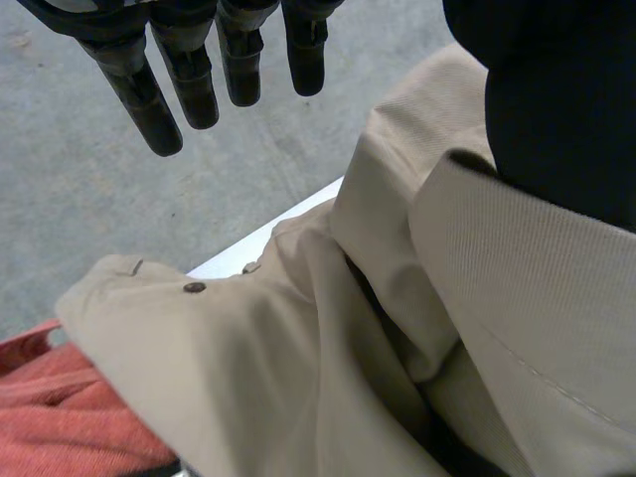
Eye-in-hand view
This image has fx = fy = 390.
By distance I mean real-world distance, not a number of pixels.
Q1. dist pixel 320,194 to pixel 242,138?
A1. 0.175 m.

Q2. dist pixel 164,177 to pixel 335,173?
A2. 0.316 m.

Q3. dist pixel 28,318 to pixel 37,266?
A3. 0.086 m.

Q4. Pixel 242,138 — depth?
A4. 0.683 m.

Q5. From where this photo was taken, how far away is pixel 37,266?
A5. 0.599 m.

